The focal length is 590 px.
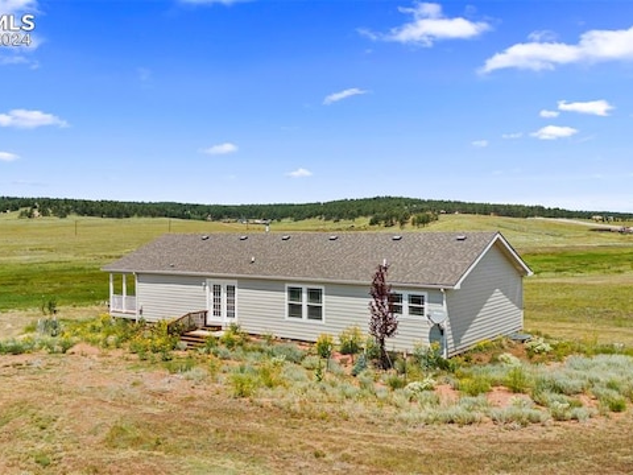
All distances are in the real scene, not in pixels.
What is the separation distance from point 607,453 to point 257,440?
6512mm

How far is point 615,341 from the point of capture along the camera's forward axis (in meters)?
23.0

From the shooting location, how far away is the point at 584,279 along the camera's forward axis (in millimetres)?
48893

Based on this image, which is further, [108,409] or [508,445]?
[108,409]

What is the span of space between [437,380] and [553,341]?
8.17 m

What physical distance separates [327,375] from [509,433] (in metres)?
6.09

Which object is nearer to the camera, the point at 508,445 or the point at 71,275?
the point at 508,445

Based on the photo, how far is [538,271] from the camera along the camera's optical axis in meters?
58.9

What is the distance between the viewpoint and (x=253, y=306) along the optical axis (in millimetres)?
23024

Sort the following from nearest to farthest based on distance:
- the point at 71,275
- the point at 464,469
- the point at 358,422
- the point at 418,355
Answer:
the point at 464,469 < the point at 358,422 < the point at 418,355 < the point at 71,275

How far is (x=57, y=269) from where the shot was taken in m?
61.6

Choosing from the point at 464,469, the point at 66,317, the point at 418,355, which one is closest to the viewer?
the point at 464,469

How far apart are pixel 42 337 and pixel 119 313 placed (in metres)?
4.30

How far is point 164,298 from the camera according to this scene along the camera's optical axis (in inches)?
1008

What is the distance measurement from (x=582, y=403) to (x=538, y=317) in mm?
16703

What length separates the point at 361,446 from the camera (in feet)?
36.8

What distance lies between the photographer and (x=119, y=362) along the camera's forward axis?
19.2 m

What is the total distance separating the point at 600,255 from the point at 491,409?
242 feet

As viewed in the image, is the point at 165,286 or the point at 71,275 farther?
the point at 71,275

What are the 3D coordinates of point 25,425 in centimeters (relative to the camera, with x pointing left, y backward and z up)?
(623, -1233, -403)

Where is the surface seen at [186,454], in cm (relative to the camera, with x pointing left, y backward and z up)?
(240, -1075, -401)

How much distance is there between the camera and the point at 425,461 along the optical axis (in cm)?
1054

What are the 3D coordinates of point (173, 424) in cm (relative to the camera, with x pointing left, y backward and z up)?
(308, -1250, -401)
